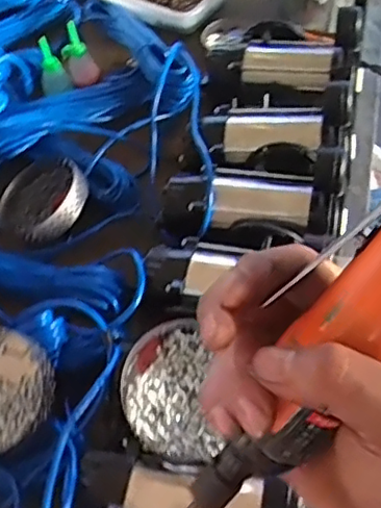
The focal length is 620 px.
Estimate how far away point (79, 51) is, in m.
1.04
